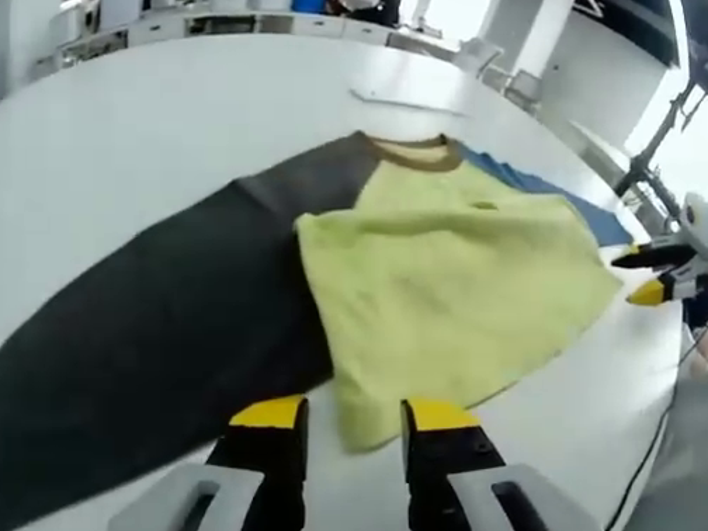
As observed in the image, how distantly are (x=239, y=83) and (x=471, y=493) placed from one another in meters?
0.471

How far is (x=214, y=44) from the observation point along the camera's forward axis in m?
0.521

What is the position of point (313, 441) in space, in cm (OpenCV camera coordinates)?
(-1.7, 7.7, 11.3)

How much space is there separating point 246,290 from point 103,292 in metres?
0.089

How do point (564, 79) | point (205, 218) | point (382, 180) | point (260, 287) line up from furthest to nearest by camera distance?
point (564, 79) > point (382, 180) > point (205, 218) > point (260, 287)

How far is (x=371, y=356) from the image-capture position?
132 mm

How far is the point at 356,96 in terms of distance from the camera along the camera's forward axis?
0.391 meters

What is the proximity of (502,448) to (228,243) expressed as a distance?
198 millimetres

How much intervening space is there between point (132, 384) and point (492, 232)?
0.246 meters

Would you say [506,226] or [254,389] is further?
[506,226]

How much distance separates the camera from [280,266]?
166 mm

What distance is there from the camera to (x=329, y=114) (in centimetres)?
32.2

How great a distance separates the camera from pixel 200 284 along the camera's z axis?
5.73 inches

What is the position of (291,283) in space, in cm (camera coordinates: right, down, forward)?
(-3.4, 1.0, 16.1)

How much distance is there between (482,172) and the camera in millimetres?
321

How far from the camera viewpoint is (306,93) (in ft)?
1.173

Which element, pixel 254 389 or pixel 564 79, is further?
pixel 564 79

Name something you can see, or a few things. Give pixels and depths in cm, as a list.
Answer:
- dark grey sleeve (129, 344): 11.3 cm
